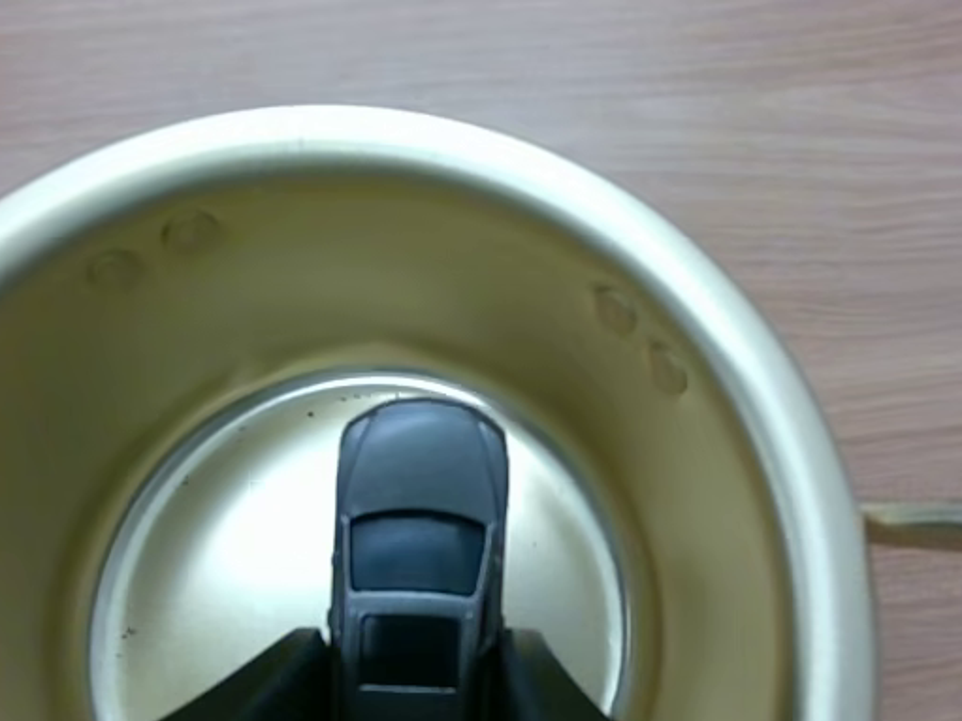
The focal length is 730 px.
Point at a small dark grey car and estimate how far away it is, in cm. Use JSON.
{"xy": [416, 546], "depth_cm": 10.3}
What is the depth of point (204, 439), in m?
0.178
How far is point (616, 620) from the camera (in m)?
0.170
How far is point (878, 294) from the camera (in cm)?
19.9
